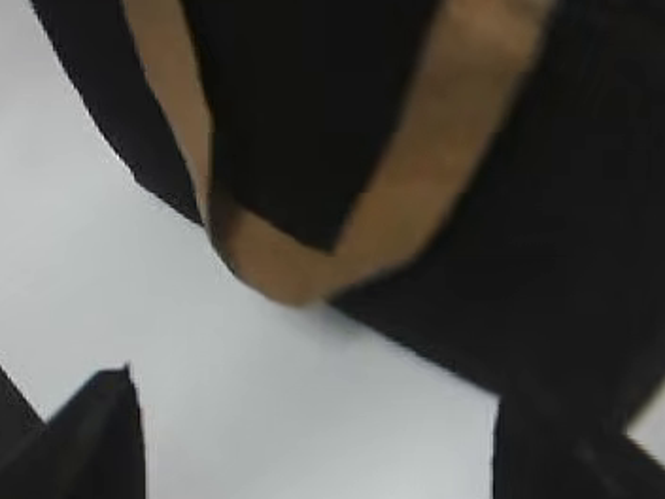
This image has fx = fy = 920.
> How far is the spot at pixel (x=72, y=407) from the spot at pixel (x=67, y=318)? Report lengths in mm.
Somewhere around 333 millimetres.
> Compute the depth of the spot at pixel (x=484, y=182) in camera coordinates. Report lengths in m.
Estimated at 0.266 metres.
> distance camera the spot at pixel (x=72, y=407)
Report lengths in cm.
Depth: 10.4 centimetres.
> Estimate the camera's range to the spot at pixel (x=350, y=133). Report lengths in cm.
Depth: 26.6 centimetres.
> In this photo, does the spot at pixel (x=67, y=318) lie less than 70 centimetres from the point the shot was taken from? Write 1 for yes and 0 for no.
1
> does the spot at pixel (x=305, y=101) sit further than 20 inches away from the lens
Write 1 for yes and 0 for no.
0
